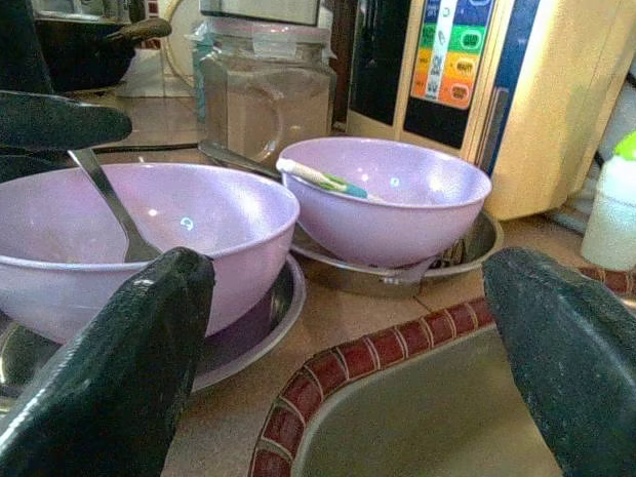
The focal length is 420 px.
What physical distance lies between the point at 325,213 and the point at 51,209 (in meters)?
0.14

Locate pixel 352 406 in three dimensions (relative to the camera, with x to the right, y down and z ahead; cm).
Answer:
(1.7, 8.3, 20.4)

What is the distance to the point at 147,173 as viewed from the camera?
248 mm

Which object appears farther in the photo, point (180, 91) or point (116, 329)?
point (180, 91)

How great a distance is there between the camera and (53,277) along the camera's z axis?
4.84 inches

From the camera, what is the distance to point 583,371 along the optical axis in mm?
65

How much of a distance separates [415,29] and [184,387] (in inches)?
14.00

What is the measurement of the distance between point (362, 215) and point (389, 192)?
3.79 inches

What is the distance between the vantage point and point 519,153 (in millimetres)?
301

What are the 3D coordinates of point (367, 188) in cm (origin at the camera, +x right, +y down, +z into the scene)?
(3.9, -3.9, 31.9)

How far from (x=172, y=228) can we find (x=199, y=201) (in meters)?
0.02

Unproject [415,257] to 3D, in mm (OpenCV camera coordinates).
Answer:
(59, 12, 248)

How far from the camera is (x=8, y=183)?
19.1 centimetres

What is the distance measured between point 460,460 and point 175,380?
0.29 meters

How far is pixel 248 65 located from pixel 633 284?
35.1cm

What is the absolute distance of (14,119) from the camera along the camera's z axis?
0.18 m

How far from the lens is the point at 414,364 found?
227 millimetres

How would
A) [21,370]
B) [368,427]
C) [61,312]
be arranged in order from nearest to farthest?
[61,312] → [21,370] → [368,427]

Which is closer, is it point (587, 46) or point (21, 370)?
point (21, 370)

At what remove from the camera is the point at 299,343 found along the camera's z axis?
211mm

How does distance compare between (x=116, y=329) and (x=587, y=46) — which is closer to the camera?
(x=116, y=329)

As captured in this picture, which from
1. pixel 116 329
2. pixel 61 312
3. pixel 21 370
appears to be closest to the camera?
pixel 116 329

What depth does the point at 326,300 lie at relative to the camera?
0.24 meters
